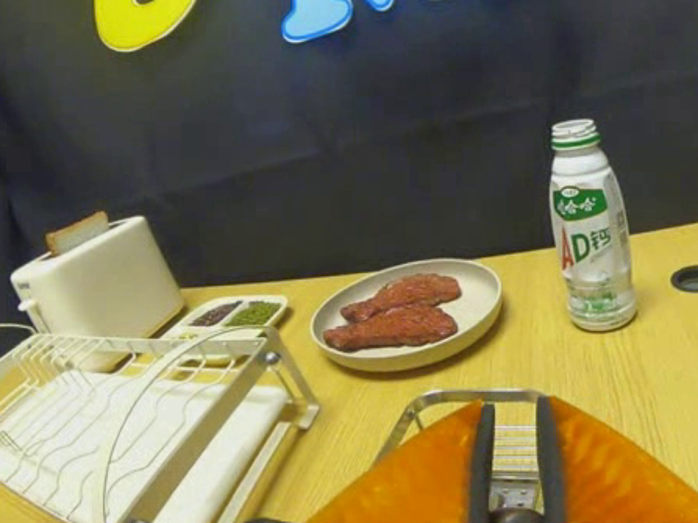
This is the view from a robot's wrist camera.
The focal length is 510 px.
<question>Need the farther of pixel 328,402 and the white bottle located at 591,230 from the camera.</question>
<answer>pixel 328,402</answer>
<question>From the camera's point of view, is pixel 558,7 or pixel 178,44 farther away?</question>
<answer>pixel 178,44</answer>
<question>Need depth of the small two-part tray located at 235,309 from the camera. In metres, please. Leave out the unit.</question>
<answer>0.684</answer>
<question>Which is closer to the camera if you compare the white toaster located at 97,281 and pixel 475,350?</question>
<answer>pixel 475,350</answer>
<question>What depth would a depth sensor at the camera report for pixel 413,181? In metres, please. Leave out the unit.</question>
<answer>0.667</answer>
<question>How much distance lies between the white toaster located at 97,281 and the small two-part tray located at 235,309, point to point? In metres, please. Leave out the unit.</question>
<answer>0.194</answer>
